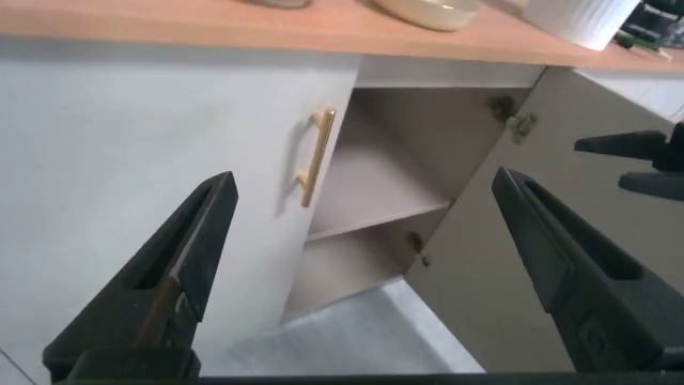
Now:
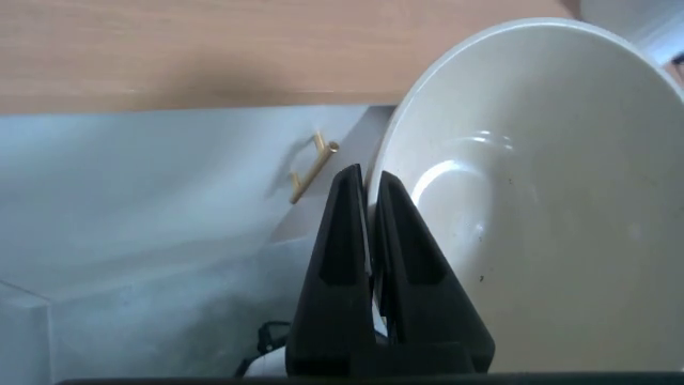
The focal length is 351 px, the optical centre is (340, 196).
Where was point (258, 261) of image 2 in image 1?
[282, 341]
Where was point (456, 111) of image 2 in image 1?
out of view
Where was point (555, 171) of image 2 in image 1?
out of view
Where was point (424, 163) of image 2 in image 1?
out of view
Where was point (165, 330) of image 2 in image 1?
out of view
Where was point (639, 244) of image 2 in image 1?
out of view
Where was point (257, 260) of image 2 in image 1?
[281, 340]
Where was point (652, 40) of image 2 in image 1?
[582, 25]
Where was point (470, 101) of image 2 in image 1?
out of view
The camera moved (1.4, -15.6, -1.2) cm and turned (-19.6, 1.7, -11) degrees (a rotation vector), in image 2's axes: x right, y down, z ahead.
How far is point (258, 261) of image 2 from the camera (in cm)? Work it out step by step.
Same point in image 1: (282, 341)
Lens distortion: small
Corrected for the turn = (282, 341) rotated by (19.6, -1.7, 11) degrees = (262, 201)
Parallax in y = 201 - 261 = -60 px
Pixels from centre = 201 - 196 = 5 px
Depth = (focal length · move down - pixels from centre · move ahead) / parallax = (351 · (-15.6) - 5 · (-1.2)) / (-60) = (-5475.6 - (-6)) / (-60) = -5469.6 / (-60) = 91.2 cm
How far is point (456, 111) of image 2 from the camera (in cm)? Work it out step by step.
Same point in image 1: out of view, so can't triangulate
Depth ≈ 15.6 cm
